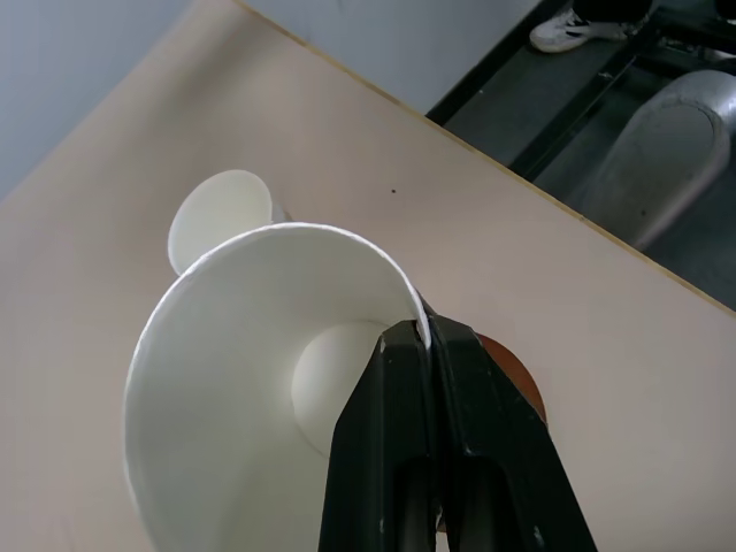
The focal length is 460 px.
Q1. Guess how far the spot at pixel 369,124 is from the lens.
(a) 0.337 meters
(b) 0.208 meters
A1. a

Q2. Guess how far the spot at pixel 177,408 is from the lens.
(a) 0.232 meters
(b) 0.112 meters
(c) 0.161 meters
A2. b

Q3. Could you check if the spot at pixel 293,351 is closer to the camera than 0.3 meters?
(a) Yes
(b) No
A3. a

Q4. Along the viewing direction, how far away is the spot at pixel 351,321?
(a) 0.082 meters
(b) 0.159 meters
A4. b

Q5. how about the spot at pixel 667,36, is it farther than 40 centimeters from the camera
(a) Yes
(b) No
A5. a

